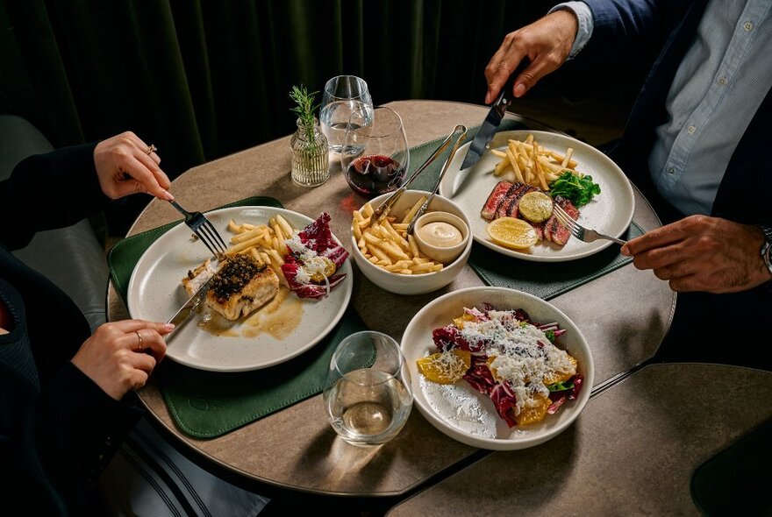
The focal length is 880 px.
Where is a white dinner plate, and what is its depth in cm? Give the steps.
Position in the image: (245, 333)
Edge pixels: (132, 277), (331, 329)
Span in the image = sqrt((331 - 132)^2 + (329 - 277)^2) = 206 px
Physical span: about 23.6 cm
Distance = focal length * physical span / span in the image = 880 * 23.6 / 206 = 100.8 cm
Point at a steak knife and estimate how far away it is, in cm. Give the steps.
Position in the image: (486, 130)
Edge pixels: (453, 193), (523, 63)
Span in the image = sqrt((523 - 453)^2 + (193 - 63)^2) = 148 px
Physical span: about 20.9 cm
Distance = focal length * physical span / span in the image = 880 * 20.9 / 148 = 124.3 cm
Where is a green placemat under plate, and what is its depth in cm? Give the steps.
Position in the image: (229, 389)
Edge pixels: (108, 261), (285, 407)
Span in the image = sqrt((285 - 108)^2 + (407 - 261)^2) = 229 px
Physical span: about 24.7 cm
Distance = focal length * physical span / span in the image = 880 * 24.7 / 229 = 94.9 cm
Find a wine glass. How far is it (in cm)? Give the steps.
Position in the image: (368, 389)
Edge pixels: (367, 446), (368, 330)
Span in the image = sqrt((368 - 367)^2 + (446 - 330)^2) = 116 px
Physical span: about 11.7 cm
Distance = focal length * physical span / span in the image = 880 * 11.7 / 116 = 88.8 cm
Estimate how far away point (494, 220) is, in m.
1.138
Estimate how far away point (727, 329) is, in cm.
116.2
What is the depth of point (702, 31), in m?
1.247
